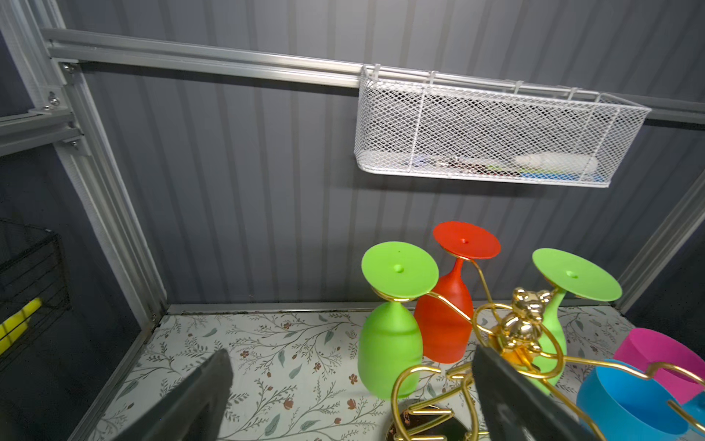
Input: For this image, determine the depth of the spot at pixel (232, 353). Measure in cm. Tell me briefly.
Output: Maybe 47.6 cm.
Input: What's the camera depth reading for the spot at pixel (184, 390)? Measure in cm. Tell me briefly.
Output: Maybe 7.1 cm.
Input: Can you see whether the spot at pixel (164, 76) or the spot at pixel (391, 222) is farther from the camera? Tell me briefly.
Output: Looks like the spot at pixel (391, 222).
